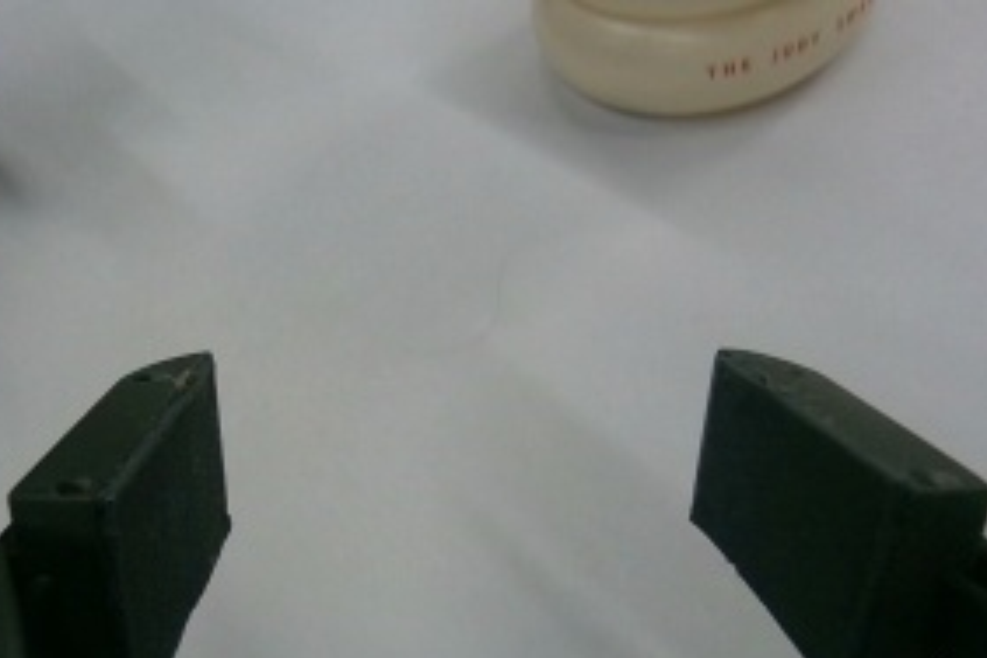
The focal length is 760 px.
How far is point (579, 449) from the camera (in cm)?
18.8
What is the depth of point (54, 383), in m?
0.249
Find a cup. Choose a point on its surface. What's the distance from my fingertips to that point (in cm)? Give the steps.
Where the fingertips would meet: at (468, 463), depth ≈ 11.2 cm
Cup: at (719, 54), depth ≈ 21.0 cm
Ahead = object depth - fingertip depth = 21.0 - 11.2 = 9.8 cm
Right of the fingertips ≈ 7.8 cm
Down from the fingertips ≈ -10.8 cm
Straight-line distance = sqrt(ahead^2 + right^2 + down^2) = sqrt(9.8^2 + 7.8^2 + (-10.8)^2) = 16.5 cm
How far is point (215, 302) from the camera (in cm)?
24.9
